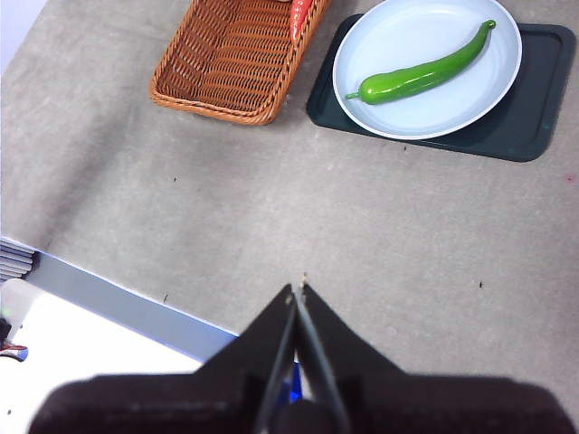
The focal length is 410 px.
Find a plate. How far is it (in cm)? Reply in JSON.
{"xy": [403, 33], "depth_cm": 49.5}
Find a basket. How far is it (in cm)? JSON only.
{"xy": [228, 65], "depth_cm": 56.1}
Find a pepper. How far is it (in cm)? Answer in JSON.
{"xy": [401, 83], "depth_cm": 44.3}
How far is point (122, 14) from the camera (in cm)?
69.2
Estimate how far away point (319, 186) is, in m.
0.470
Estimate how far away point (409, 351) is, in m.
0.383
